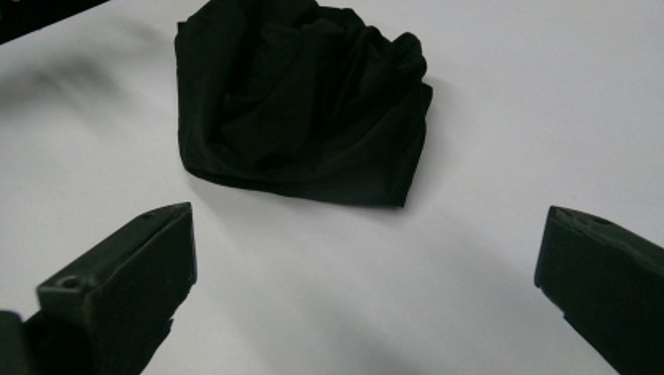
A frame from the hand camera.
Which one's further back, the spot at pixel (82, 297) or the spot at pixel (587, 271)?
the spot at pixel (587, 271)
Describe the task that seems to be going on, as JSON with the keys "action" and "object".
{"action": "reach to grasp", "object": "black cloth"}
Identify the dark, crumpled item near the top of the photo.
It is a bunched-up piece of black cloth.
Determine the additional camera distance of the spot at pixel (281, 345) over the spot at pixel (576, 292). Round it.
8 centimetres
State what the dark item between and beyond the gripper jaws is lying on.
a plain white surface
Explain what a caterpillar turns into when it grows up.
A caterpillar turns into a butterfly or a moth.
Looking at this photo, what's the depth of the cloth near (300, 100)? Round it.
18 centimetres
